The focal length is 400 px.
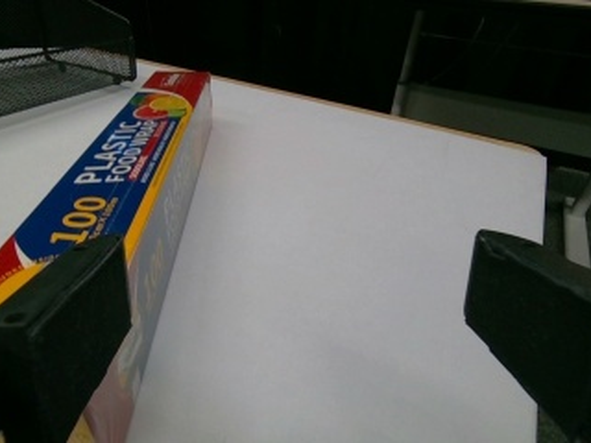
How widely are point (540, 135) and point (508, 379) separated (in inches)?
73.02

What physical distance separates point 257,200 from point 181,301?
114 mm

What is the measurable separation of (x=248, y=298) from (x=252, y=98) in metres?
0.342

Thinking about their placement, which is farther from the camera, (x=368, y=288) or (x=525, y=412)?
(x=368, y=288)

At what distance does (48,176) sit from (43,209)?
0.161 metres

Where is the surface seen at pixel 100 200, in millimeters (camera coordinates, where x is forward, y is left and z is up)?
(175, 88, 10)

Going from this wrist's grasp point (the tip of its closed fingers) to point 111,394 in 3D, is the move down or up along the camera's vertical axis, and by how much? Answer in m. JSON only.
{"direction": "down", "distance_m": 0.048}

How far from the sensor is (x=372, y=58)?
2054 mm

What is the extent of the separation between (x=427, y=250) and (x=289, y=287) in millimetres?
105

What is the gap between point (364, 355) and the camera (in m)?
0.201

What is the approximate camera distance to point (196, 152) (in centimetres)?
30.8

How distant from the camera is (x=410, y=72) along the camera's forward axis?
1.840 m

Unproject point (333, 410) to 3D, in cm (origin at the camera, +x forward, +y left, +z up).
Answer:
(17.4, -1.6, -8.1)

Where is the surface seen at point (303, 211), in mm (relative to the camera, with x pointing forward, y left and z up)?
(299, -6, 7)

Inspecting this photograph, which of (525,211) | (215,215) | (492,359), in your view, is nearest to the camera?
(492,359)

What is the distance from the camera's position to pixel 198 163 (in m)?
0.317

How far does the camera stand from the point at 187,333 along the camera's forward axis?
0.644ft

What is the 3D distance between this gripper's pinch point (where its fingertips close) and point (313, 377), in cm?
9.8

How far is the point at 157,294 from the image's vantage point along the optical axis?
194mm

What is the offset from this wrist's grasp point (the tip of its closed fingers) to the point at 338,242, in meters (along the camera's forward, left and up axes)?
(0.161, -0.029, -0.008)

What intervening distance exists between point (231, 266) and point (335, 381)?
91 millimetres

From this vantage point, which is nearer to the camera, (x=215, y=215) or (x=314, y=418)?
(x=314, y=418)

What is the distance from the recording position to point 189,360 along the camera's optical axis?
0.183 m

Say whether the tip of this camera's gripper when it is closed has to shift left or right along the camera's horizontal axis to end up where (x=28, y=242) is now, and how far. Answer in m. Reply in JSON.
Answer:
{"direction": "left", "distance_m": 0.099}

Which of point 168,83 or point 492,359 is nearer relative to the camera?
point 492,359

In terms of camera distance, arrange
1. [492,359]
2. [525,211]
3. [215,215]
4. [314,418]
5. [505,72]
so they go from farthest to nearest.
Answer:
1. [505,72]
2. [525,211]
3. [215,215]
4. [492,359]
5. [314,418]

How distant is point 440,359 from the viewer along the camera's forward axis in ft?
0.672
